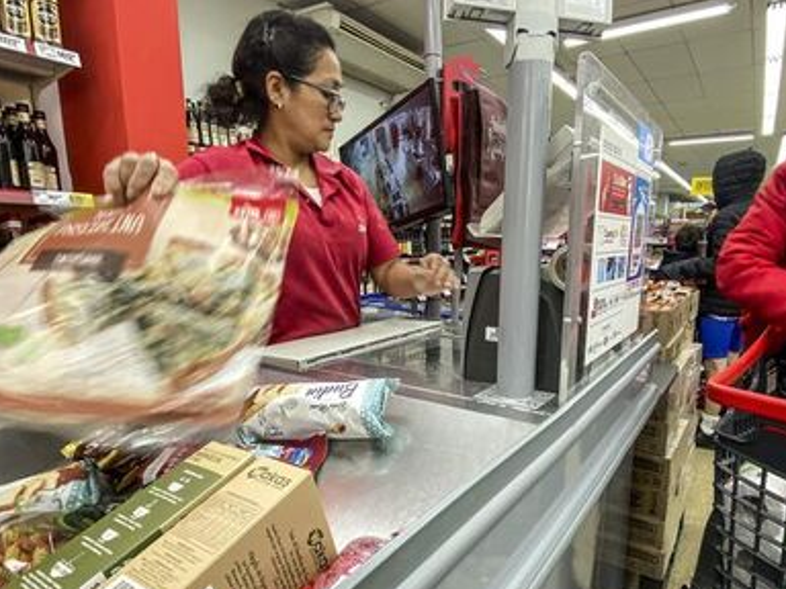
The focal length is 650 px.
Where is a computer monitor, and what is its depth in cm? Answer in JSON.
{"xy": [404, 158], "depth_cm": 132.1}
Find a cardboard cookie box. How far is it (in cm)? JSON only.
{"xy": [80, 563], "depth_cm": 46.0}
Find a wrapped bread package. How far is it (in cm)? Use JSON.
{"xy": [121, 313], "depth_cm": 53.3}
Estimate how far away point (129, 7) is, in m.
1.810
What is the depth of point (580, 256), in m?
0.772
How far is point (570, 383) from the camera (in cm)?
81.4
